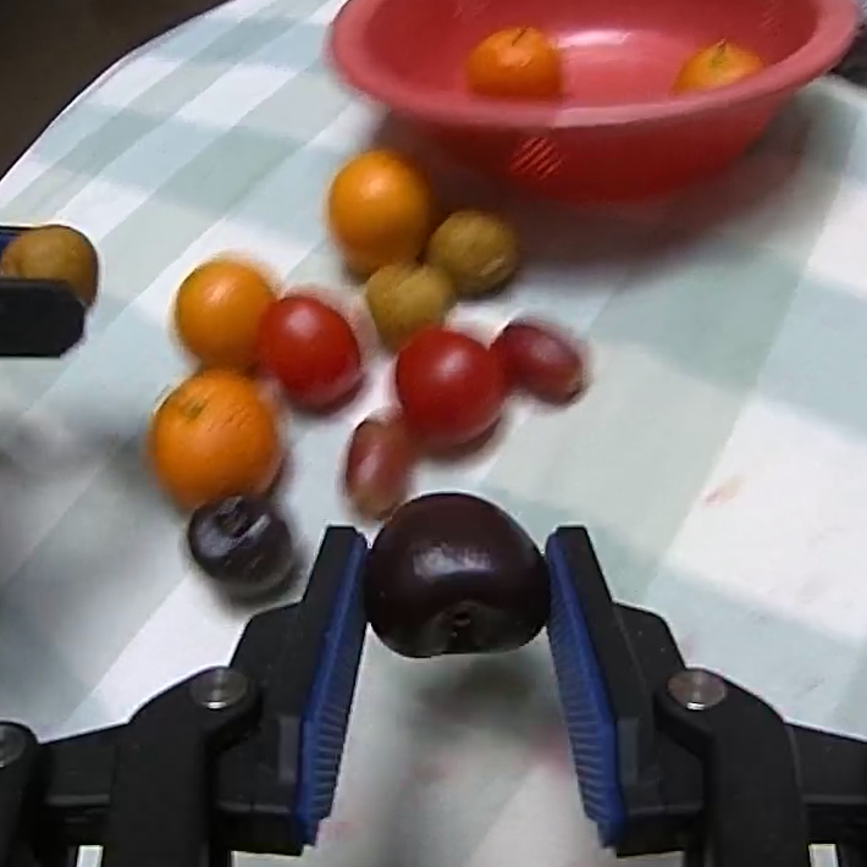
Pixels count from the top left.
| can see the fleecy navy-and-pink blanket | no |
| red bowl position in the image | (x=804, y=3) |
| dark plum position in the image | (x=453, y=574) |
